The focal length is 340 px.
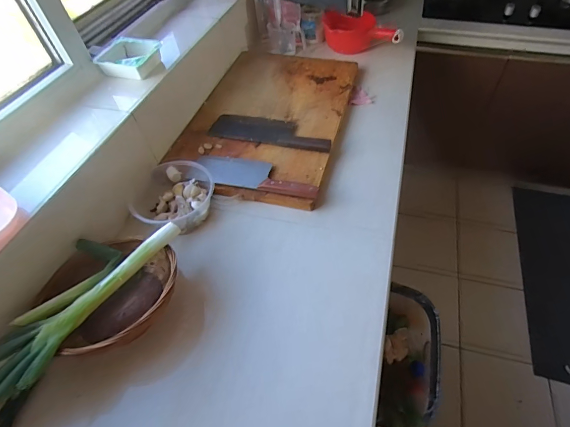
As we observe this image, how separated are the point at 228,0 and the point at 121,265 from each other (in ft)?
3.077

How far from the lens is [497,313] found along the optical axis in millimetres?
1304

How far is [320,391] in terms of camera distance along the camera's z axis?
519mm

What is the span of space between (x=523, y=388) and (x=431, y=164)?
1.001 meters

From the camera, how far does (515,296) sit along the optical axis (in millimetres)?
1332

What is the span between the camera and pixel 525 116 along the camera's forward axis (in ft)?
4.692

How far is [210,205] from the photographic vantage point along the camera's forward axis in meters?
0.730

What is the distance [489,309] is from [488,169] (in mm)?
671

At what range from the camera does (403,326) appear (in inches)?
26.80

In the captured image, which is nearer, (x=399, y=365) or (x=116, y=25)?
(x=399, y=365)

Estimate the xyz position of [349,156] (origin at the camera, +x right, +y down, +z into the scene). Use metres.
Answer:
(0.156, -0.137, 0.814)

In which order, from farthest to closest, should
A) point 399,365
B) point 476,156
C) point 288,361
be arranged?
point 476,156 > point 399,365 > point 288,361

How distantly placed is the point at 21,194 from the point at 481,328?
145.4cm

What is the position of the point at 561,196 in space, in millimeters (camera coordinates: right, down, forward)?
(1365, -86, 1578)

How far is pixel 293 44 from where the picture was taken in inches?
44.43

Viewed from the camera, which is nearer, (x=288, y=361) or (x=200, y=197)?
(x=288, y=361)

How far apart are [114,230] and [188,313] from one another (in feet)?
0.776

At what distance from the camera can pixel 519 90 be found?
1353 mm

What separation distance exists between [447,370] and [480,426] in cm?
18.5

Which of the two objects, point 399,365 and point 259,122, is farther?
point 259,122

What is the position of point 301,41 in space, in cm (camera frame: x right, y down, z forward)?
(5.8, -56.5, 112.6)

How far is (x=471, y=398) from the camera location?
1.139 meters

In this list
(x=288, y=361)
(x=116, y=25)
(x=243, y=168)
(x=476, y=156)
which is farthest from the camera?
(x=476, y=156)
